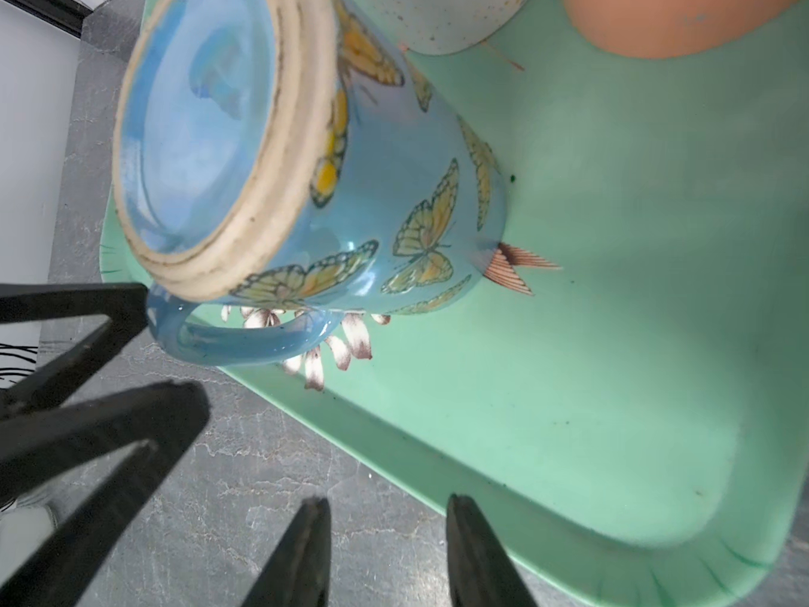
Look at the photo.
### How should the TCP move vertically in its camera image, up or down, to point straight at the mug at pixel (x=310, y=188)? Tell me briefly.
Direction: up.

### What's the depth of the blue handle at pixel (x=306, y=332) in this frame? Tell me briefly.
Roughly 174 millimetres.

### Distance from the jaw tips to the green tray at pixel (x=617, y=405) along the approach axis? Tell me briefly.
Something like 47 millimetres.

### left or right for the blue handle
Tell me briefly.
Left for the blue handle.

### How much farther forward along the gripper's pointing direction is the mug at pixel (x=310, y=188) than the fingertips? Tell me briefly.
Roughly 17 millimetres.

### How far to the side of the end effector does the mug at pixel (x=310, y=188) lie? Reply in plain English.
16 millimetres left to line up with the mug at pixel (x=310, y=188).

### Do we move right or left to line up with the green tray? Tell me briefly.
From what I can see, right.

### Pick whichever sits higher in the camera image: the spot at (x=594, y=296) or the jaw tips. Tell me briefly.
The spot at (x=594, y=296) is higher in the camera image.

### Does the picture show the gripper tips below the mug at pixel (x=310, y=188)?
Yes.

